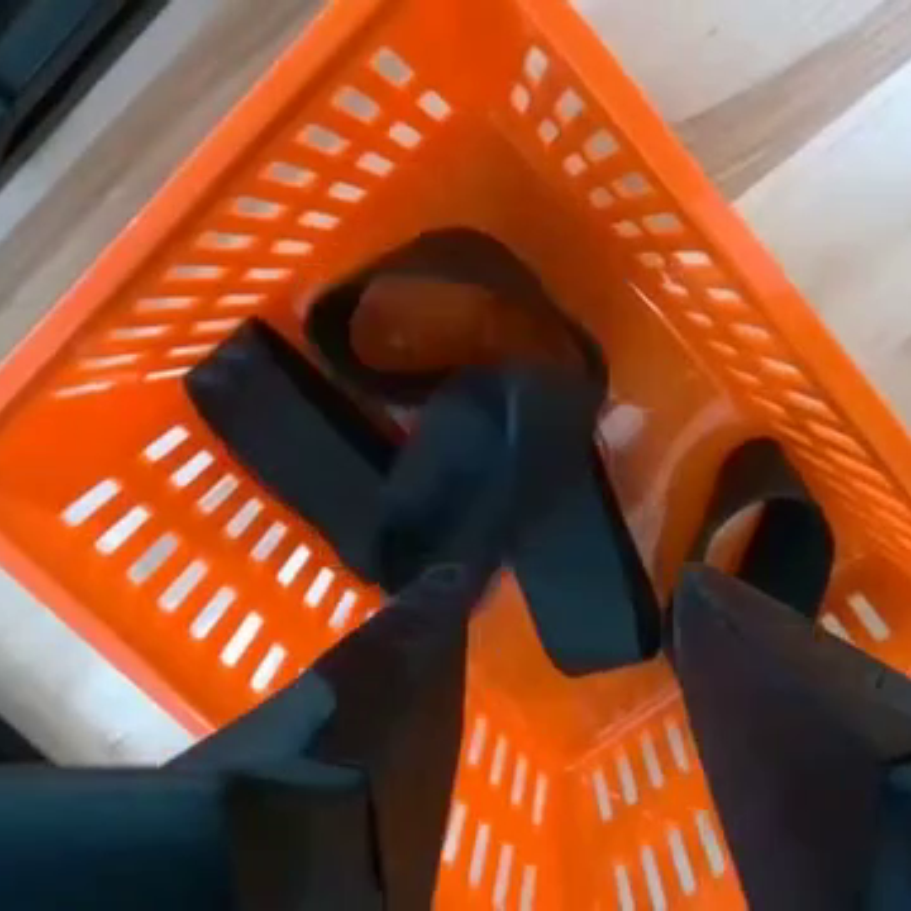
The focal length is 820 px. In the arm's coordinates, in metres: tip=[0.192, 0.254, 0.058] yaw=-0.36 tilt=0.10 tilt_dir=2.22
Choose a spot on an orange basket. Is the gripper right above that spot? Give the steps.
Orange basket: at (46, 436)
Where the gripper would land: (583, 500)
Gap right in the picture ≈ -0.085 m
Gap up in the picture ≈ 0.017 m
Picture right, in the arm's axes = (cos(yaw), sin(yaw)) = (cos(-0.36), sin(-0.36)) = (0.936, -0.352)
Picture up, in the arm's axes = (-sin(yaw), cos(yaw)) = (0.352, 0.936)
Move = gap right × picture right + gap up × picture up = -0.085 × (0.936, -0.352) + 0.017 × (0.352, 0.936) = (-0.074, 0.046) m
New position = tip + move = (0.192, 0.254) + (-0.074, 0.046) = (0.118, 0.300) m
Length of the move = √((-0.074)² + 0.046²) = 0.087 m
Lined up (within 0.02 m)? 0.087 ≥ 0.02, so no
